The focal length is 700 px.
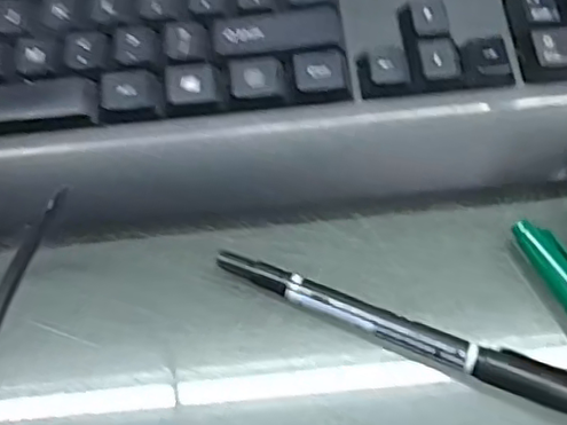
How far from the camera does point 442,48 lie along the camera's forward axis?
261mm

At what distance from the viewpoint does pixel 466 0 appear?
0.885 ft

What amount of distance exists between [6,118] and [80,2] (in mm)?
55

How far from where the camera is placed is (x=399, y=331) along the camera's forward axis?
0.794 feet

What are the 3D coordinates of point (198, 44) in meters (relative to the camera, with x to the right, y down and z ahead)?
(-0.032, -0.065, 0.261)

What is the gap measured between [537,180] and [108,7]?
17.7cm

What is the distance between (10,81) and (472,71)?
0.173 m

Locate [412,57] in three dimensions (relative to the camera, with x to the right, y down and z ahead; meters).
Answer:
(0.048, -0.058, 0.260)

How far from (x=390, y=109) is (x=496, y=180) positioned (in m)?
0.048

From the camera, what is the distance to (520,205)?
10.63 inches

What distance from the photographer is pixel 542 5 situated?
268mm

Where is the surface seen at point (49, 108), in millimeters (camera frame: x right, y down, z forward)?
(-88, -40, 257)

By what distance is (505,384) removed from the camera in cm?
23.5

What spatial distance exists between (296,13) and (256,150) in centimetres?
5.6

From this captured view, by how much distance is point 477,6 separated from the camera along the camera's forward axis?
0.269 metres

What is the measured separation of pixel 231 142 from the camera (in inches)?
10.35

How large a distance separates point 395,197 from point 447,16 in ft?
0.235

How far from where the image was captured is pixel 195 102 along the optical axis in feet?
0.840
